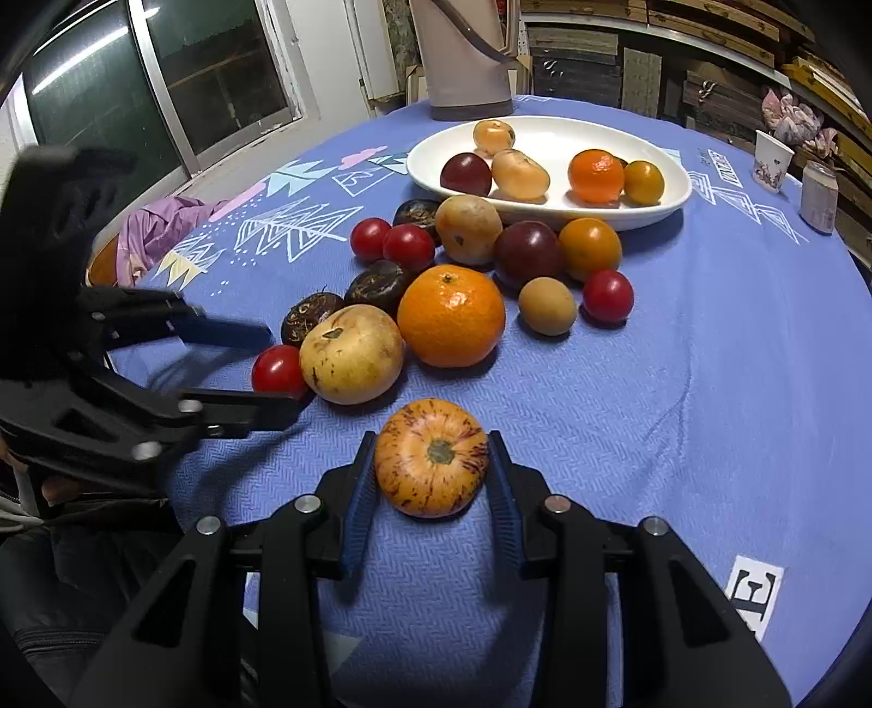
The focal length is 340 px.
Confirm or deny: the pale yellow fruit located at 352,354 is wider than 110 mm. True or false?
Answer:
false
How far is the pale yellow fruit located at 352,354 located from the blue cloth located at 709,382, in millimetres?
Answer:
My estimate is 168 mm.
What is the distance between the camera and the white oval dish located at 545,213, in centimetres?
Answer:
Depth: 17 cm.
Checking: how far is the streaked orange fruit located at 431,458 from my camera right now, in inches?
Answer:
Its depth is about 4 in.
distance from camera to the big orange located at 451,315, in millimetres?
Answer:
Estimated at 130 mm.
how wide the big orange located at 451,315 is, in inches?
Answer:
My estimate is 2 in.
